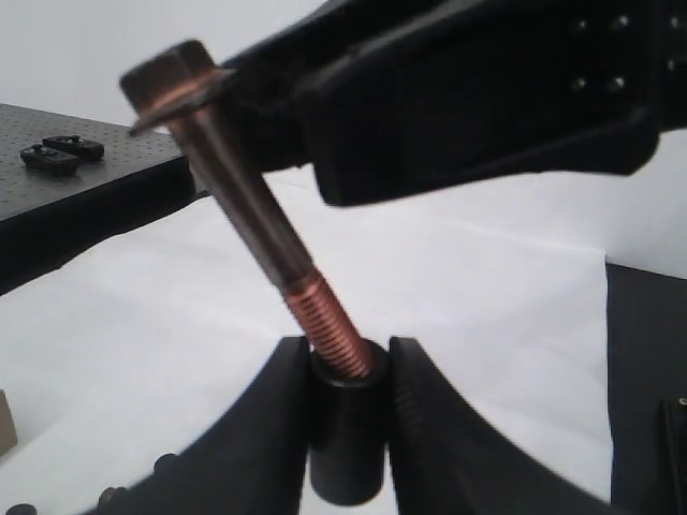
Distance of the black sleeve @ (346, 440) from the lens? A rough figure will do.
around 0.11 m
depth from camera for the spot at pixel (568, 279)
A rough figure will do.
around 0.64 m
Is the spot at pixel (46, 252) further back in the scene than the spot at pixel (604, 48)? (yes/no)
yes
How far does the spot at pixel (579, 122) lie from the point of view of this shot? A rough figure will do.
around 0.11 m
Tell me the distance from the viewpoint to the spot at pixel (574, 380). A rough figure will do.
around 0.48 m
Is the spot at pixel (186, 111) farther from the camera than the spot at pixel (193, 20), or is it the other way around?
the spot at pixel (193, 20)
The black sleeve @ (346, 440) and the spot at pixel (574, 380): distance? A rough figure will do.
around 0.43 m
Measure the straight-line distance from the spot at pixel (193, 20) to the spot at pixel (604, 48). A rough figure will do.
around 0.80 m
